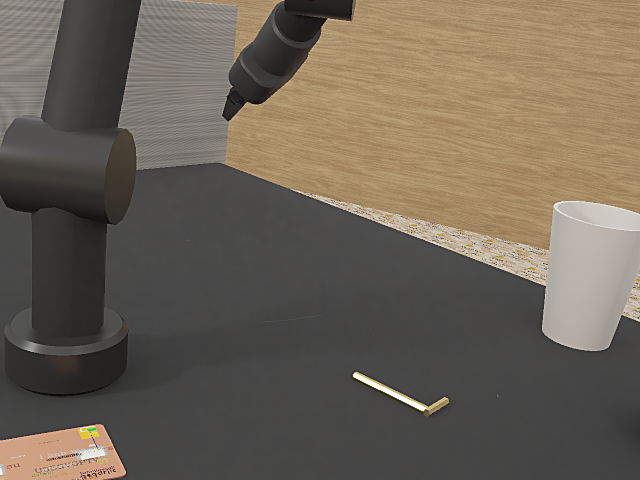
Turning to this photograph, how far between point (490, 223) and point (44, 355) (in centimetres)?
368.9

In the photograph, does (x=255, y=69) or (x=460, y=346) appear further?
(x=255, y=69)

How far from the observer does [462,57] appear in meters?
3.88

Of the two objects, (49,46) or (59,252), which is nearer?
(59,252)

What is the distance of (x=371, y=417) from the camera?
51.8cm

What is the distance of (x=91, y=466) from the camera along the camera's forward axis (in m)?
0.43

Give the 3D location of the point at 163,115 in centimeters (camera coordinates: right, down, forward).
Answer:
(-21.2, -16.8, 106.2)

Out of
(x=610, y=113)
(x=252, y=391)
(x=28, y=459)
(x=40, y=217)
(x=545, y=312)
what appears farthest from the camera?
(x=610, y=113)

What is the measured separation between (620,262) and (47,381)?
1.439 feet

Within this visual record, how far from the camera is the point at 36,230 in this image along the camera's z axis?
1.583ft

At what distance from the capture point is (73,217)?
475mm

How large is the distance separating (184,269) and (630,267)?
1.277 feet

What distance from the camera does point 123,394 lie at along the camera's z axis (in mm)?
509

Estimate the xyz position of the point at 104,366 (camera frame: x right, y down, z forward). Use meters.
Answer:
(-0.138, 0.081, 0.503)

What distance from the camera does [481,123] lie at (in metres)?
3.92

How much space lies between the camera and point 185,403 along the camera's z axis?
50.7 cm

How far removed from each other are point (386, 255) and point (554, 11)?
3.18m
